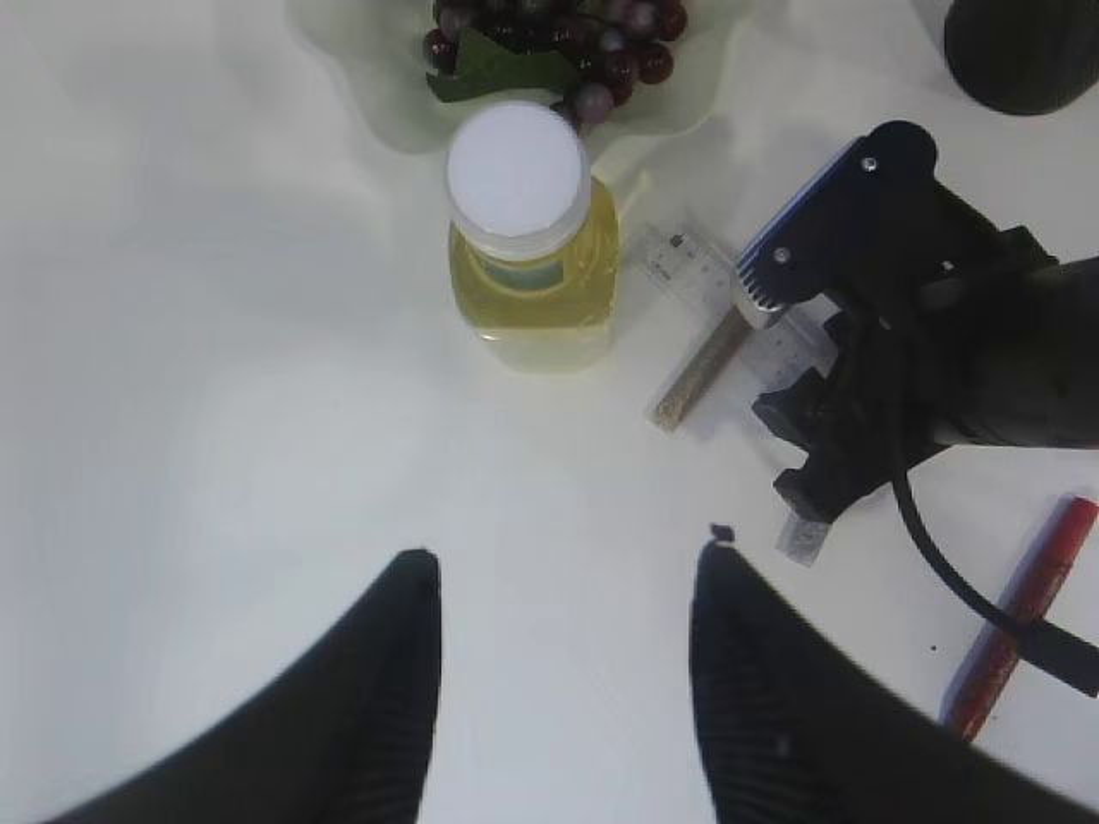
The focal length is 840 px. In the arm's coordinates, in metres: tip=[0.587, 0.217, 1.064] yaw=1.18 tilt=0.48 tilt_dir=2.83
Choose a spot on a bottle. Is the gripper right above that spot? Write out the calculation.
Bottle: at (533, 215)
Spot straight below the gripper: (582, 516)
Gap right in the image ≈ -0.012 m
Gap up in the image ≈ 0.088 m
Image right, in the arm's axes = (cos(yaw), sin(yaw)) = (cos(1.18), sin(1.18)) = (0.381, 0.925)
Image up, in the arm's axes = (-sin(yaw), cos(yaw)) = (-0.925, 0.381)
Move = gap right · image right + gap up · image up = -0.012 · (0.381, 0.925) + 0.088 · (-0.925, 0.381) = (-0.086, 0.022) m
Target = tip + move = (0.587, 0.217) + (-0.086, 0.022) = (0.501, 0.239) m
Length of the move = √((-0.086)² + 0.022²) = 0.089 m
Lined up (within 0.02 m)? 0.089 ≥ 0.02, so no
